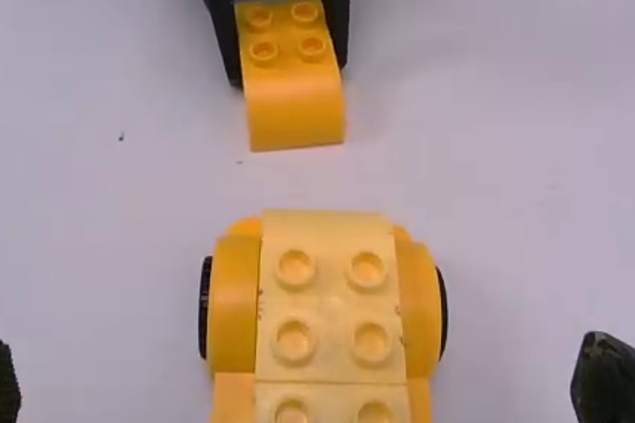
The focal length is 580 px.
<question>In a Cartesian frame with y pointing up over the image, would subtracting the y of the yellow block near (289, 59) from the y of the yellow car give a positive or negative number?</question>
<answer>negative</answer>
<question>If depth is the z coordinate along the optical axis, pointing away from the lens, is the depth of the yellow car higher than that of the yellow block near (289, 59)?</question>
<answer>no</answer>
